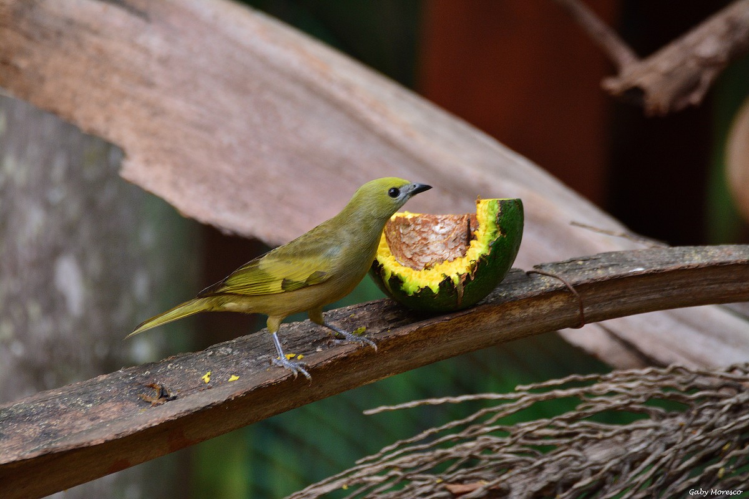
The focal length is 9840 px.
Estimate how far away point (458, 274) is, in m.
4.904
